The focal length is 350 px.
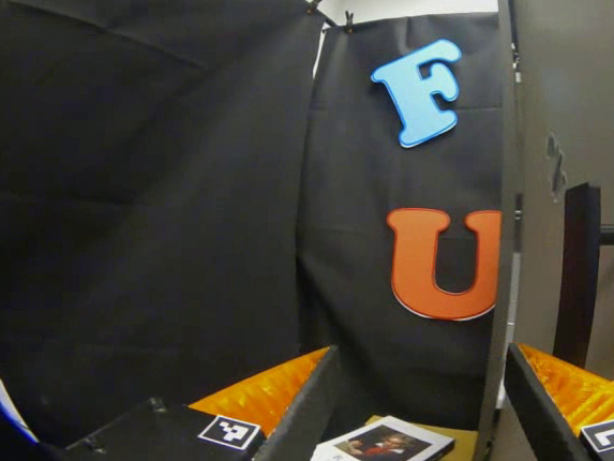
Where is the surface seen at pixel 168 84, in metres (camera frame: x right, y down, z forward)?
(-0.315, -0.314, 0.613)

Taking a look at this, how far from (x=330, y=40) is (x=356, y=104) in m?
0.287

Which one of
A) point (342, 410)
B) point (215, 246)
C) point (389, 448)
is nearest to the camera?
point (389, 448)

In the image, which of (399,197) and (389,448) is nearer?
(389,448)

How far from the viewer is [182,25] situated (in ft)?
1.914

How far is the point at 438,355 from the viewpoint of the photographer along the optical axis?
0.732 m

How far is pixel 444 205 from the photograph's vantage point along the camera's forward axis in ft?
2.496

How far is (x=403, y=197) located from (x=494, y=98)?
1.241ft

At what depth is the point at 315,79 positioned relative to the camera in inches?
35.91

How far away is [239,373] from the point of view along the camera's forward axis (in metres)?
0.758

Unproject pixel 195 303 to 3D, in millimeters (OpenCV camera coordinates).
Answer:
(-251, 175, 702)

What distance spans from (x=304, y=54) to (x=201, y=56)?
0.332 meters

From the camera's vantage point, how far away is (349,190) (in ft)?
2.800

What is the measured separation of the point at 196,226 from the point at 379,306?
0.473 meters

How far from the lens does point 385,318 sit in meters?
0.804

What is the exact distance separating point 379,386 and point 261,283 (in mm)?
428

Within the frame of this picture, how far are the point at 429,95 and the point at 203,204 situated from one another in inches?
24.95

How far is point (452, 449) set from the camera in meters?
0.527

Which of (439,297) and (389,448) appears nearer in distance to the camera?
(389,448)

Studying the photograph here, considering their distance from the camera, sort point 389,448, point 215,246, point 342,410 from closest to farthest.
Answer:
point 389,448
point 215,246
point 342,410

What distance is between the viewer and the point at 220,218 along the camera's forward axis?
738 mm

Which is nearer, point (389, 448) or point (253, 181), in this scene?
point (389, 448)

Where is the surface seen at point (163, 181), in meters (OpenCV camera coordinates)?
(-0.299, -0.098, 0.647)
